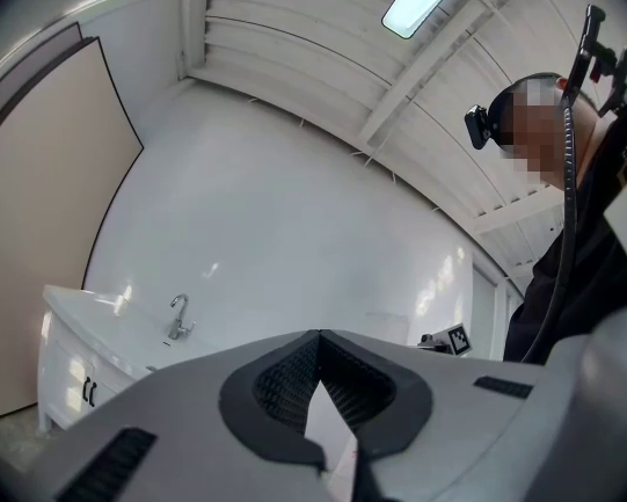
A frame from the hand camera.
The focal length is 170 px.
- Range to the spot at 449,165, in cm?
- roughly 145.6 cm
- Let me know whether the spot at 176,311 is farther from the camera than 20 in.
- yes
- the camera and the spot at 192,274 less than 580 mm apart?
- no
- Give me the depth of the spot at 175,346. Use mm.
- roughly 792 mm
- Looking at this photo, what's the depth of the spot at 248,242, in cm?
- roughly 109.6 cm
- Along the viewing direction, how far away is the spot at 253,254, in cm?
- roughly 108.9 cm
